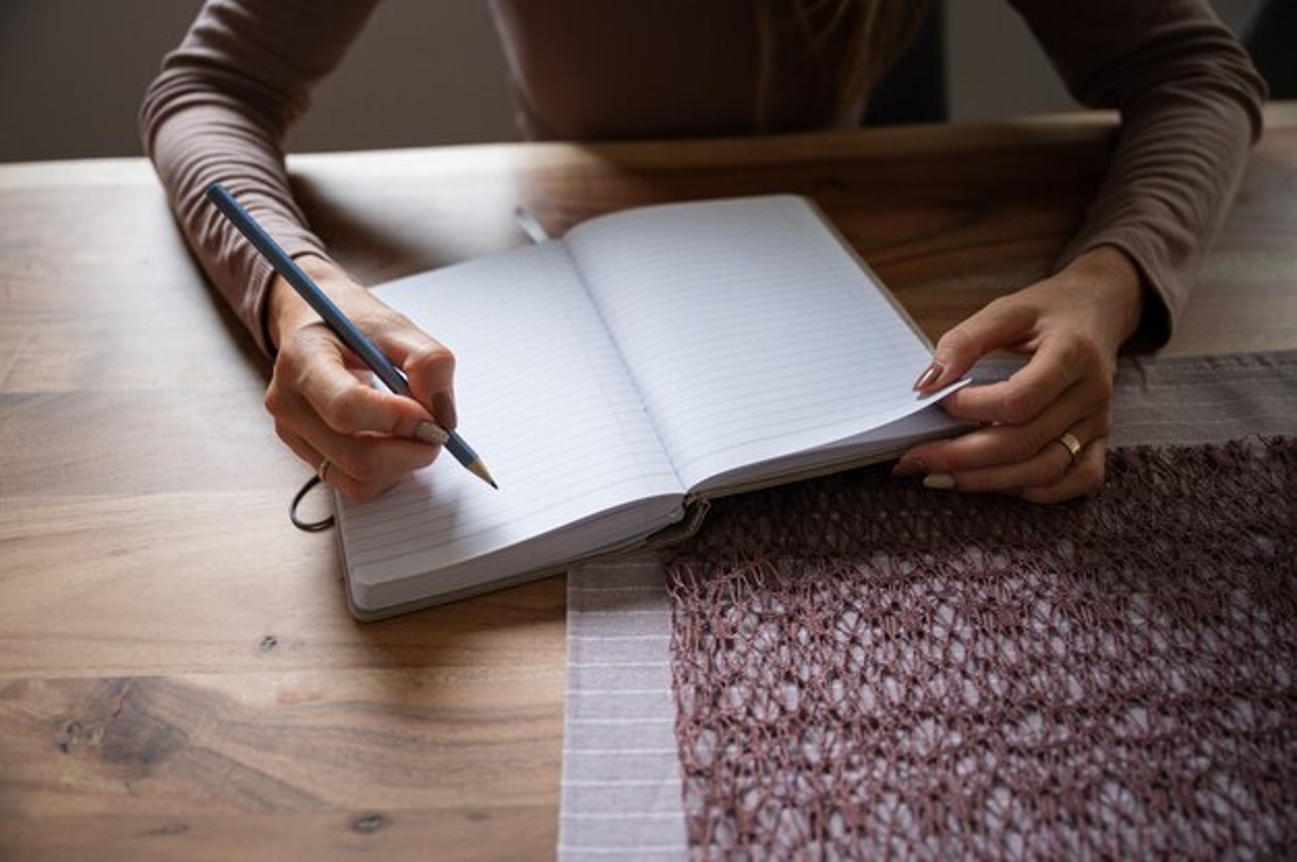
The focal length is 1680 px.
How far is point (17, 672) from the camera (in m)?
0.65
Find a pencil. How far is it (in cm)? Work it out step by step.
Pixel: (334, 318)
Edges: (210, 185), (498, 487)
Span in the image = sqrt((498 - 210)^2 + (487 - 185)^2) = 417 px
Real span ≈ 17.5 cm
Distance from the camera = focal length * real span / span in the image = 1680 * 17.5 / 417 = 70.5 cm
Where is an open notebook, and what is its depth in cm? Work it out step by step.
Pixel: (635, 394)
Edges: (342, 519), (883, 289)
Span in the image = sqrt((883 - 342)^2 + (519 - 289)^2) = 588 px
Real span ≈ 25.4 cm
Distance from the camera = focal length * real span / span in the image = 1680 * 25.4 / 588 = 72.6 cm
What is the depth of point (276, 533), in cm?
70.2
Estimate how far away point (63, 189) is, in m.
0.93
